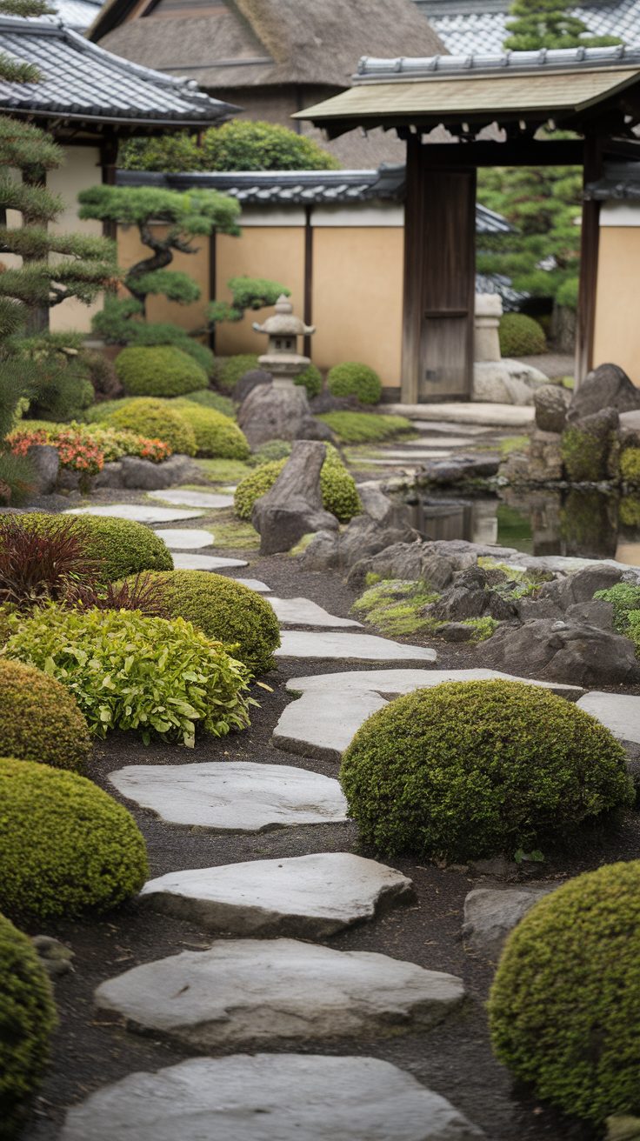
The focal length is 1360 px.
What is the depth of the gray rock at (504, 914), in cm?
363.5
